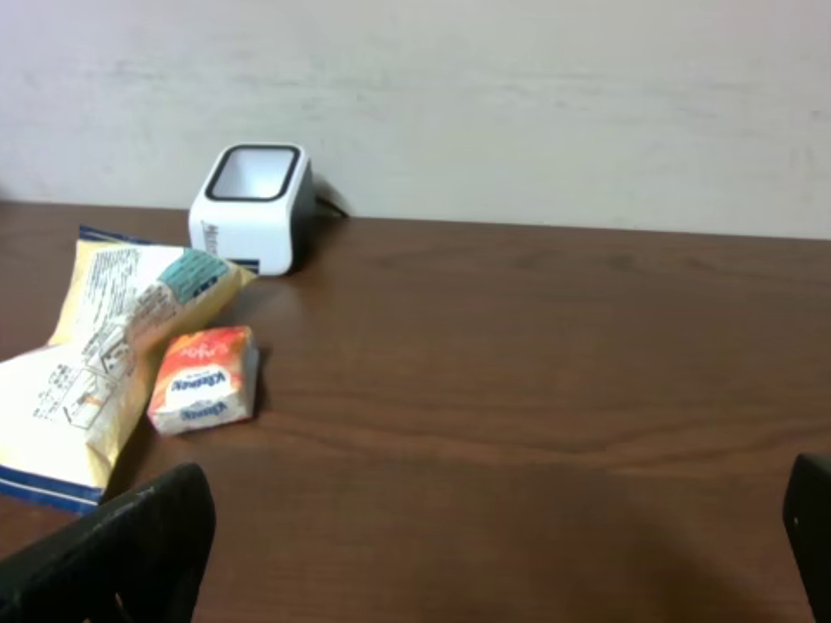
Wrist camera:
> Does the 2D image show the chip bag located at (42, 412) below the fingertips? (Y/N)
N
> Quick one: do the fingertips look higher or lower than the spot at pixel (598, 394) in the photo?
lower
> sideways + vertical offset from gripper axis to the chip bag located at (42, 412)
left: 227 mm, then down: 93 mm
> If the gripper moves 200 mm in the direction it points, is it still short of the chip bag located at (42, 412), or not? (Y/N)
N
